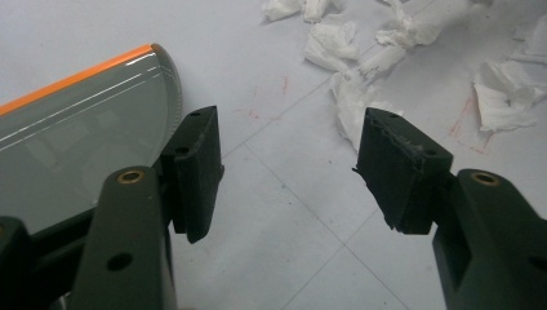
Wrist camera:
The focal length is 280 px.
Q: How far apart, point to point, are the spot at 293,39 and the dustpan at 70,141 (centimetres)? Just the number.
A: 19.3
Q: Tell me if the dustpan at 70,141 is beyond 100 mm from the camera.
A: yes
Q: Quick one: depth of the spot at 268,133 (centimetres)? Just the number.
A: 20.1
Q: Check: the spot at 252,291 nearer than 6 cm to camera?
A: no
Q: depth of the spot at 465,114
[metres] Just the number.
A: 0.206
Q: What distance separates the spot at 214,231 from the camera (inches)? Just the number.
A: 6.6
